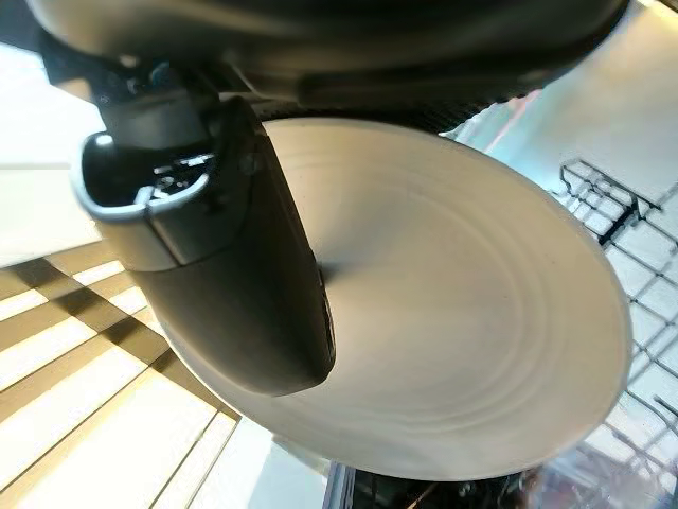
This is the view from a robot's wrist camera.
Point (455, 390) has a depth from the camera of 13.6 cm.
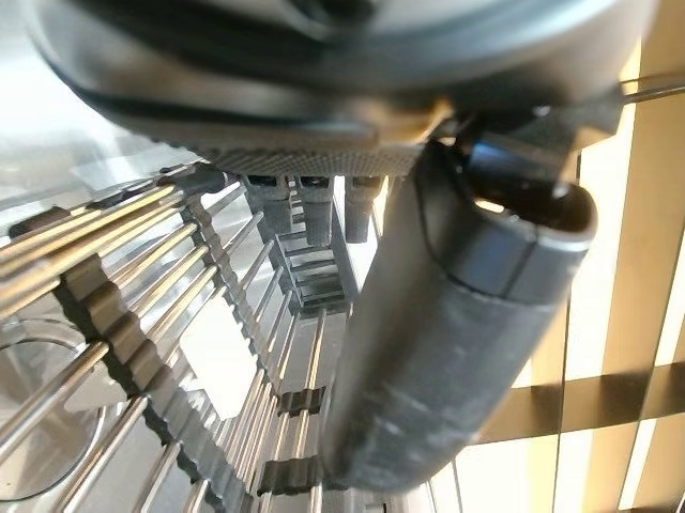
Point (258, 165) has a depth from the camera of 7.7 cm.
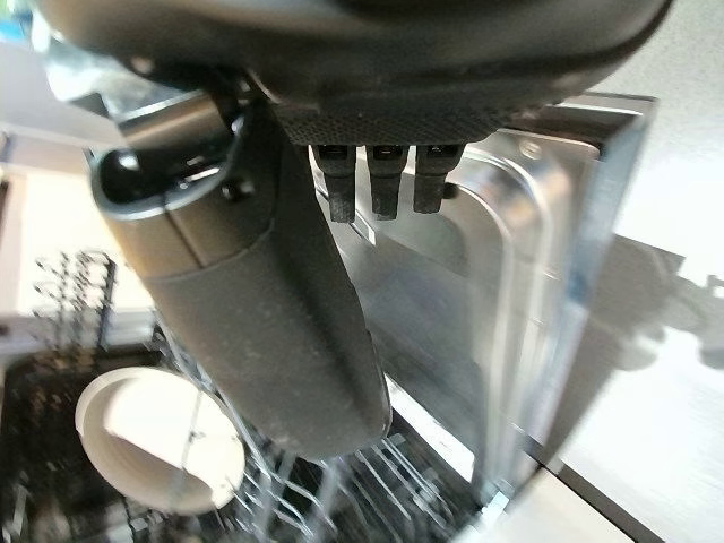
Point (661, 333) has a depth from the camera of 47.5 cm.
